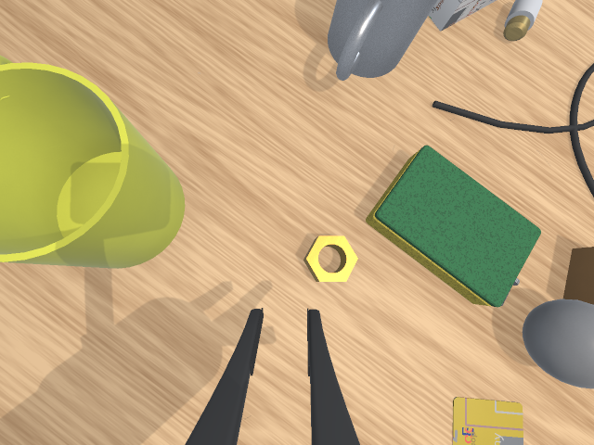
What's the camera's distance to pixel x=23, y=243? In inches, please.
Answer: 6.4in
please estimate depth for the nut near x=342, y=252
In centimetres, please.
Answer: 21.6cm
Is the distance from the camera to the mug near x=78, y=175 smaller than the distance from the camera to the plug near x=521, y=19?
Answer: yes
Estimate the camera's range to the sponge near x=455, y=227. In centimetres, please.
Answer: 21.3cm
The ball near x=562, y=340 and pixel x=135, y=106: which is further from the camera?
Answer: pixel x=135, y=106
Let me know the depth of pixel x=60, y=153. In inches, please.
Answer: 7.6in
